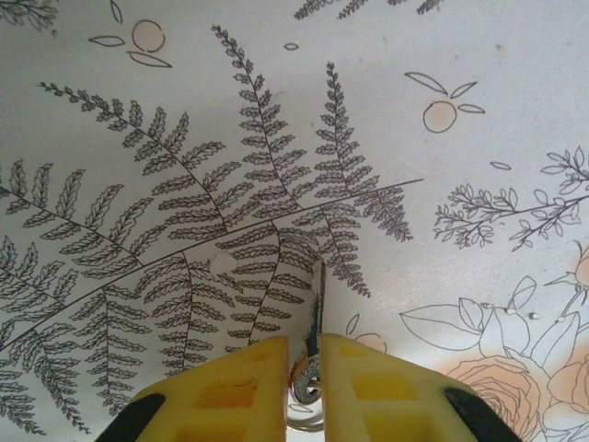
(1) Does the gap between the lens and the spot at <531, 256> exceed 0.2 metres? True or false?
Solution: False
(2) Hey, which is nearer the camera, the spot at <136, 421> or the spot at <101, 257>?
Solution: The spot at <136, 421>
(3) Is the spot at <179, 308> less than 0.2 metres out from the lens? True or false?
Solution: True
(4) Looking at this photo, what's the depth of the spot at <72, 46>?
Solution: 0.083 metres
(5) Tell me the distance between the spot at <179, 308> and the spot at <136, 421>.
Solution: 0.043 metres
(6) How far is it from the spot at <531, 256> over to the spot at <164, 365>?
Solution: 0.109 metres
